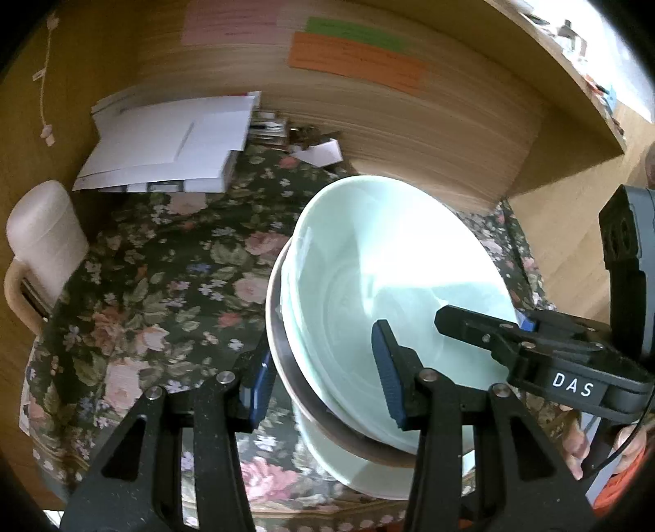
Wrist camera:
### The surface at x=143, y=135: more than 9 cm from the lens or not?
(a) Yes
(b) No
(a)

